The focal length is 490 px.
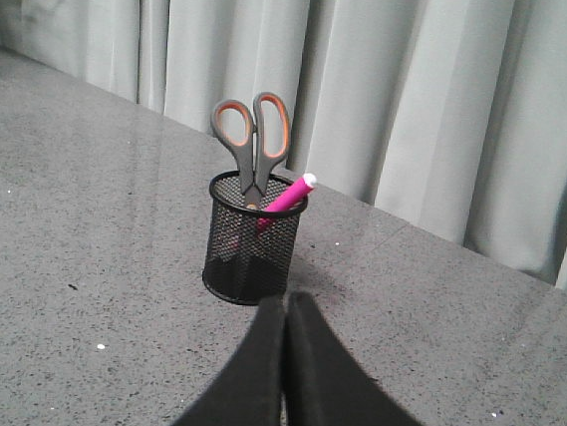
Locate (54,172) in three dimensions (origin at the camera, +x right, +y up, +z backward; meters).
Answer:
(-0.280, 0.050, -0.602)

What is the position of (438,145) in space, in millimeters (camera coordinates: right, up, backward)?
(194, 85, -605)

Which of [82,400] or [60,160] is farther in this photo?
[60,160]

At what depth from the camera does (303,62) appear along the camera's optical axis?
2.359 ft

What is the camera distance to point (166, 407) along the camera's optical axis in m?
0.330

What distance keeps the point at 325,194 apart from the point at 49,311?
1.312ft

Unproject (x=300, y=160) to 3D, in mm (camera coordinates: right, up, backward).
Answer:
(27, 83, -760)

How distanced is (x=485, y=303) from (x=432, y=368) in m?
0.140

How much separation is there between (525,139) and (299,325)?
590 mm

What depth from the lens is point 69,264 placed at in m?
0.445

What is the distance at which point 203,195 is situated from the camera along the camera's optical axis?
62.0 centimetres

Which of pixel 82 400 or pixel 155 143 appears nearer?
pixel 82 400

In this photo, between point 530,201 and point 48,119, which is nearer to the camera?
point 530,201

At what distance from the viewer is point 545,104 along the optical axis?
0.573 metres

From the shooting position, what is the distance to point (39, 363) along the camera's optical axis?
343 millimetres

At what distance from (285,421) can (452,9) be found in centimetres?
49.7

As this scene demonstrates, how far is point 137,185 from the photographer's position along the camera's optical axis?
612 mm

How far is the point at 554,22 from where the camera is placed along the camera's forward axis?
0.548 meters

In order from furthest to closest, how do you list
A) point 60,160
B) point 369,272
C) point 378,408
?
1. point 60,160
2. point 369,272
3. point 378,408

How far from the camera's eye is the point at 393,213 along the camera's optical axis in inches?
26.56

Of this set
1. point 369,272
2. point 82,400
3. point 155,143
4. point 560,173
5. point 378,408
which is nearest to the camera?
point 378,408

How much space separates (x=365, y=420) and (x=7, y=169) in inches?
24.59

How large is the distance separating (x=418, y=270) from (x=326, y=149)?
237mm
